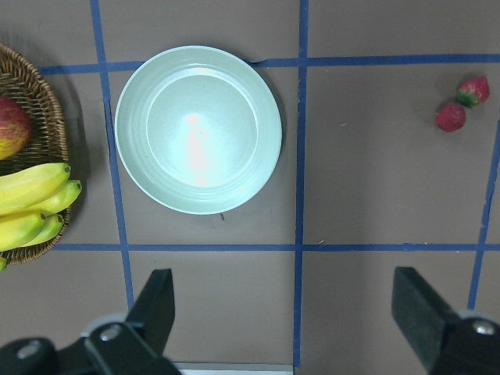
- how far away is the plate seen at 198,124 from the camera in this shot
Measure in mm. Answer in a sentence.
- The camera is separated from the plate seen at 198,124 by 443mm.
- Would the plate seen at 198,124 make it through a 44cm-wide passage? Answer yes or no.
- yes
